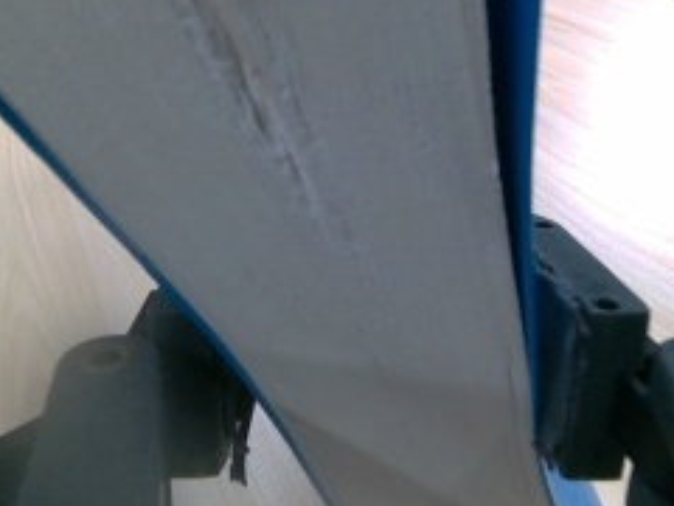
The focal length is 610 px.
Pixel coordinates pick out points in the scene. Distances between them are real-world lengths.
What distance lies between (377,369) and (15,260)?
1.032 ft

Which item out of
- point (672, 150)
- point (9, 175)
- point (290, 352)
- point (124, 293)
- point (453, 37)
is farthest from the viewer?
point (9, 175)

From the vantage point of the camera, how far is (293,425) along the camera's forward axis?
0.083 metres

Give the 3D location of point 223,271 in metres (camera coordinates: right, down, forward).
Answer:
(-0.012, 0.002, 0.066)

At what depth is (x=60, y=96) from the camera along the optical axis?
0.052 metres

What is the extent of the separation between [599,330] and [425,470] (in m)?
0.032

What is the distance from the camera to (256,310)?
0.228 ft

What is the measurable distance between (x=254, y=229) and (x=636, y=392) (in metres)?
0.050

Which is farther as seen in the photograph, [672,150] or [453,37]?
[672,150]

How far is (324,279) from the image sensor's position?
0.067 meters

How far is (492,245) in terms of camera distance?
63mm

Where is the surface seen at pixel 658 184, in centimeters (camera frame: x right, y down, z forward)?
(17.1, -3.7, 32.8)

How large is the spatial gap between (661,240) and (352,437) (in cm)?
26.4

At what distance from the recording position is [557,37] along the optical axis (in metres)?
0.456

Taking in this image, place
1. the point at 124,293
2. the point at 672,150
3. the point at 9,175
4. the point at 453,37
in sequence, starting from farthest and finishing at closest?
the point at 9,175 > the point at 672,150 > the point at 124,293 > the point at 453,37

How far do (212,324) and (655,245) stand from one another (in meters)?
0.280

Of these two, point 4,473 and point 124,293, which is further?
point 124,293

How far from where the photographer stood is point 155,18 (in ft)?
0.158

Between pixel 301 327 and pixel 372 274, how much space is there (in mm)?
11

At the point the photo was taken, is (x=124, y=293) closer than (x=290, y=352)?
No

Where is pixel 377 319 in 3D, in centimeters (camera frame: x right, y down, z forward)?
(0.5, 0.7, 7.0)

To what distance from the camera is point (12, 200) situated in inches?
14.65

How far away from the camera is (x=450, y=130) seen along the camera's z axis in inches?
2.14
